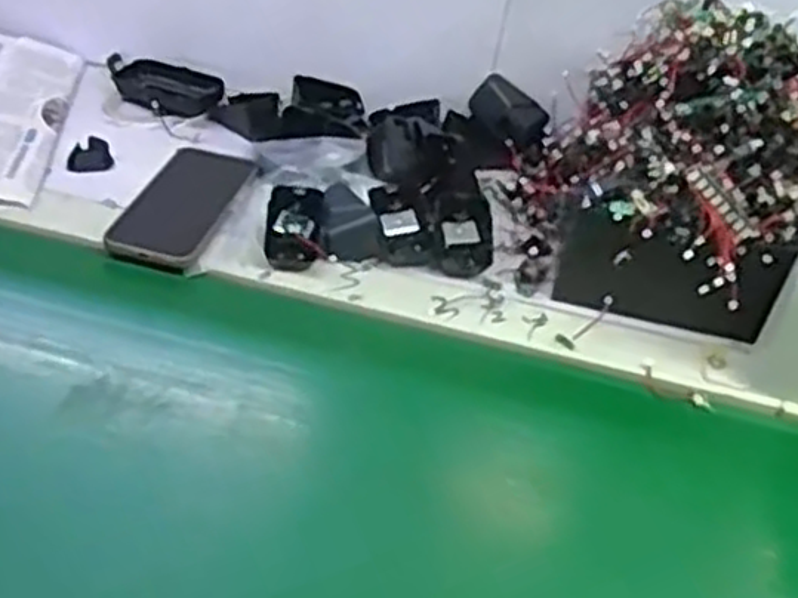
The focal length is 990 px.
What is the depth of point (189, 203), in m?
0.816
